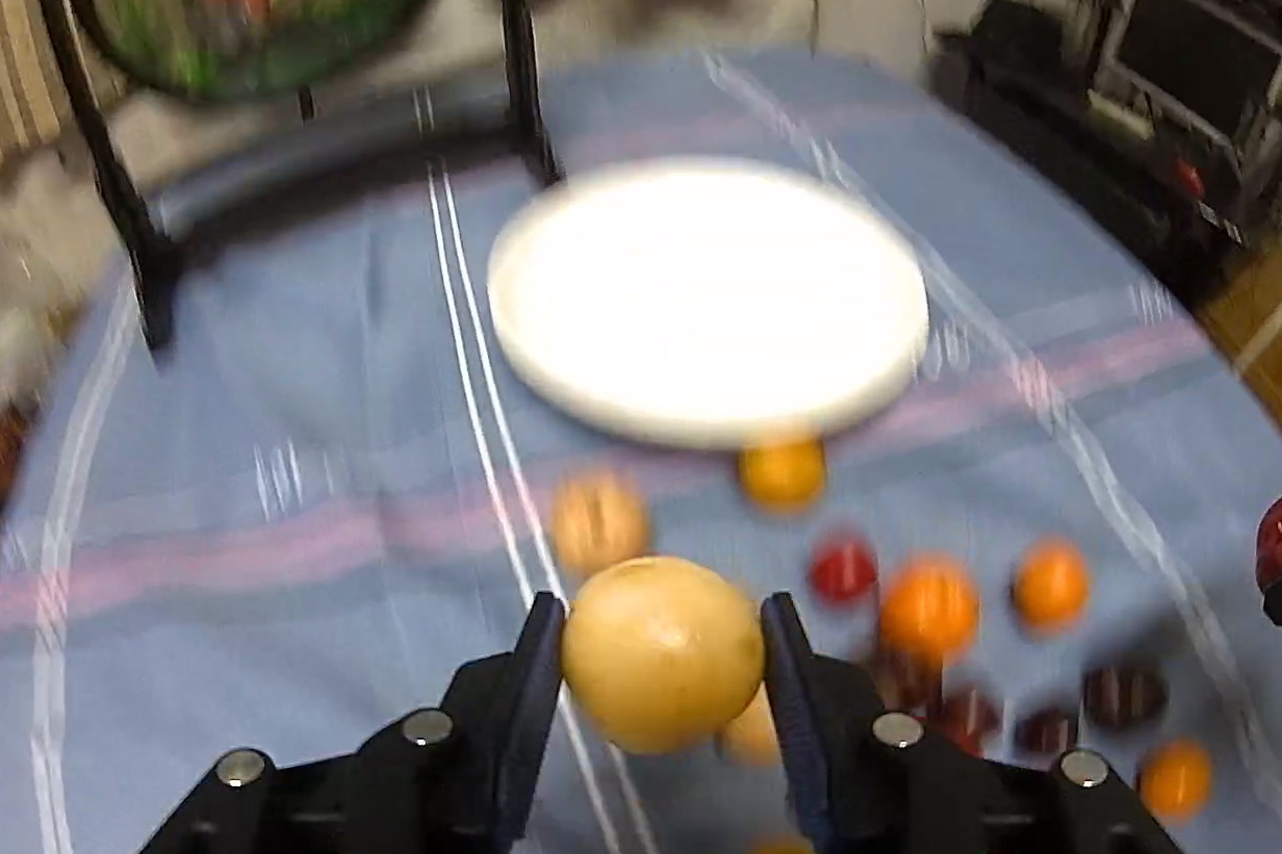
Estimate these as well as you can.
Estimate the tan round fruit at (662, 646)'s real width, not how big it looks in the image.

3.5 centimeters

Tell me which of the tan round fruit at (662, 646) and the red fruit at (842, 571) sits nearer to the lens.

the tan round fruit

